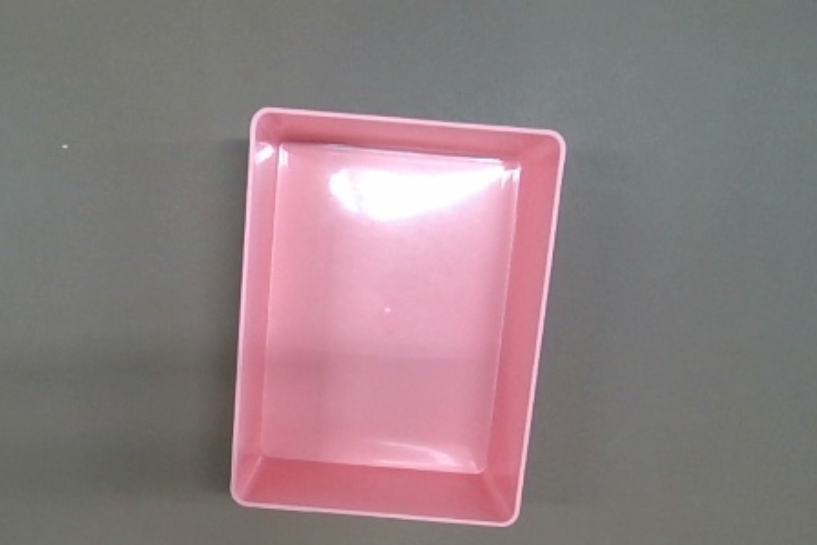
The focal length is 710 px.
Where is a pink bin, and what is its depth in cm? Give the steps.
Location: (400, 236)
Opposite edges: (240, 305), (540, 330)
Span in pixels = √((540 - 240)² + (330 - 305)²) = 301 px
Actual span ≈ 24.6 cm
Distance = focal length · actual span / span in pixels = 710 · 24.6 / 301 = 58.0 cm
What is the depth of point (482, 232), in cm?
64.1
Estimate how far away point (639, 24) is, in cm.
60.4
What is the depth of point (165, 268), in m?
0.652
